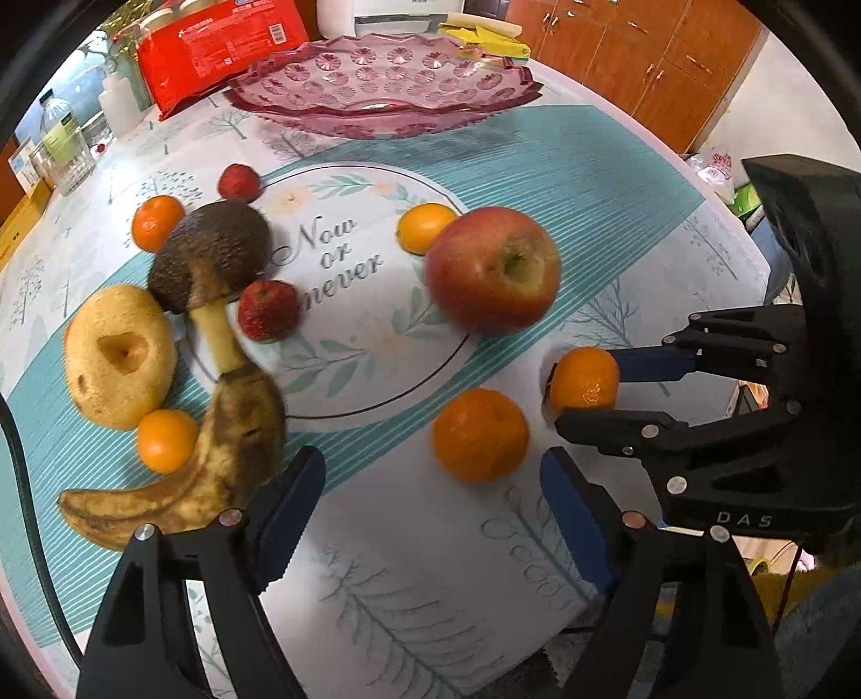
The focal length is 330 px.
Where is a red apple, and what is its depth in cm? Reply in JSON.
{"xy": [494, 268], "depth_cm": 13.0}
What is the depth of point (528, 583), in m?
0.130
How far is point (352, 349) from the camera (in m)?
0.165
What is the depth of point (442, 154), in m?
0.237
